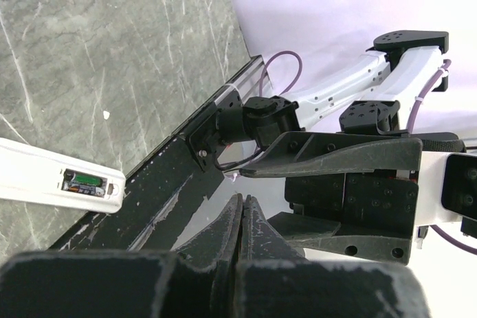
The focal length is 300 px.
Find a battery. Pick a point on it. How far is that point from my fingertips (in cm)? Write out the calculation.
Where the fingertips would meet: pixel (245, 201), depth ≈ 14.9 cm
Battery: pixel (85, 189), depth ≈ 29.8 cm
Ahead = object depth − fingertip depth = 29.8 − 14.9 = 14.9 cm
Right of the fingertips ≈ -16.8 cm
Down from the fingertips ≈ 0.5 cm
Distance = √(ahead² + right² + down²) = √(14.9² + (-16.8)² + 0.5²) = 22.5 cm
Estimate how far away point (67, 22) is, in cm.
31.1
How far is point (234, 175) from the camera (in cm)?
58.0
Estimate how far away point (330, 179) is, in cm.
23.6
